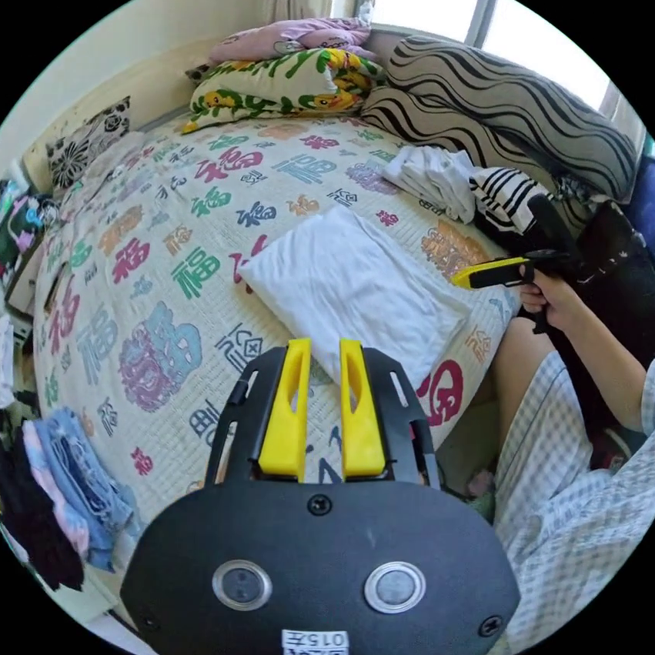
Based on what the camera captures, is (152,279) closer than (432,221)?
Yes

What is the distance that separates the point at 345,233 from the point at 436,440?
505 millimetres

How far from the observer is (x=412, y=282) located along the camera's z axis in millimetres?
465

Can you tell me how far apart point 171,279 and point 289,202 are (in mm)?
367

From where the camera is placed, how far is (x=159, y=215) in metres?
0.522

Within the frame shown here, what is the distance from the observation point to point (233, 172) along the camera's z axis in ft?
1.937

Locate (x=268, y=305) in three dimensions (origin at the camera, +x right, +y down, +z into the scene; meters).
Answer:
(-0.119, -0.044, 0.424)

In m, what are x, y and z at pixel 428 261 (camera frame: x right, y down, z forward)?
(0.252, -0.167, 0.495)

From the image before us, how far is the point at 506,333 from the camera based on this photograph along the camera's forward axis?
0.438 metres

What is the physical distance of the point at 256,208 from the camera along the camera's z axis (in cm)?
52.0

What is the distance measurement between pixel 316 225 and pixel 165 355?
45.7 centimetres

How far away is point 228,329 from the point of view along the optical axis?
0.406 m

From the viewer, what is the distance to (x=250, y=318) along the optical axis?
416 millimetres

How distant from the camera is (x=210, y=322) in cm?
40.9

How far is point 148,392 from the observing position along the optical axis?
349 millimetres

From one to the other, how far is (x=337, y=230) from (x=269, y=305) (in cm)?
25.3

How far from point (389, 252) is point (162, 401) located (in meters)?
0.604

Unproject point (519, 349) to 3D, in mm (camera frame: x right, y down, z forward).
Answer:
(458, 50, 392)

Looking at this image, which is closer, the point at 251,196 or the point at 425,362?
the point at 425,362

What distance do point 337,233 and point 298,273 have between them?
0.497ft

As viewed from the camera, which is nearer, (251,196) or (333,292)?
(333,292)
